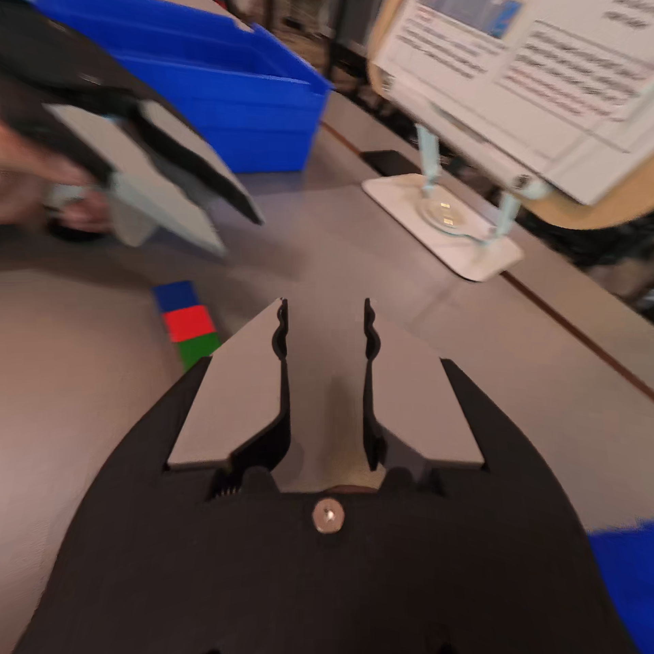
Q1. Who's farther from the camera here, the point at (x=372, y=137) or the point at (x=556, y=99)?
(1) the point at (x=556, y=99)
(2) the point at (x=372, y=137)
A1. 2

Q2. How far is the printed sheet at (x=513, y=67) from me, looking through this camera?
(1) 23.1 centimeters
(2) 14.6 centimeters
(3) 9.2 centimeters
(4) 36.7 centimeters
A2. 1

Q3. From where this photo was taken, how far away is the point at (x=143, y=356)?
(1) 9.6 centimeters
(2) 4.9 centimeters
(3) 18.8 centimeters
(4) 2.5 centimeters
A3. 3

Q4. Does the point at (x=178, y=414) lie farther from the camera than the point at (x=531, y=163)?
(1) Yes
(2) No
A4. 2

Q5. Distance, the printed sheet at (x=513, y=67) to the point at (x=556, y=99)?
(1) 4.9 centimeters
(2) 3.3 centimeters
A5. 1

Q6. distance from camera to the point at (x=509, y=402)?
(1) 11.9 centimeters
(2) 24.9 centimeters
A6. 2

Q7. depth from camera for the point at (x=358, y=578)
(1) 2.6 centimeters
(2) 4.2 centimeters
A7. 2

Q8. Estimate how far the point at (x=178, y=414) lies from the point at (x=531, y=163) in the physical scene.
(1) 31.0 centimeters
(2) 7.5 centimeters
(3) 63.2 centimeters
(4) 15.2 centimeters
A8. 1

